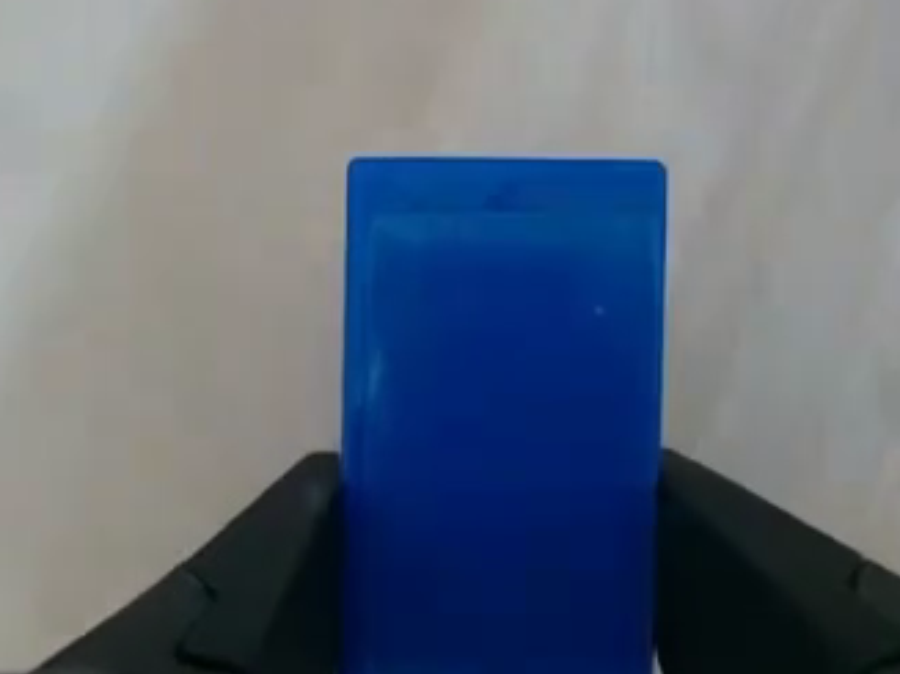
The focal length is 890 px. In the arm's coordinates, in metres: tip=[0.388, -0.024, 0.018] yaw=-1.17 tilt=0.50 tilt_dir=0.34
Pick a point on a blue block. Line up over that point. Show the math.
Blue block: pixel (502, 444)
Where the gripper would land: (483, 481)
Offset right in the image ≈ 0.001 m
Offset up in the image ≈ 0.004 m
Image right, in the arm's axes = (cos(yaw), sin(yaw)) = (cos(-1.17), sin(-1.17)) = (0.390, -0.921)
Image up, in the arm's axes = (-sin(yaw), cos(yaw)) = (0.921, 0.390)
Move = offset right * image right + offset up * image up = 0.001 * (0.390, -0.921) + 0.004 * (0.921, 0.390) = (0.004, 0.001) m
Target = tip + move = (0.388, -0.024) + (0.004, 0.001) = (0.392, -0.023) m
Length of the move = sqrt(0.004^2 + 0.001^2) = 0.004 m
Lined up before moving (within 0.02 m)? 0.004 < 0.02, so yes
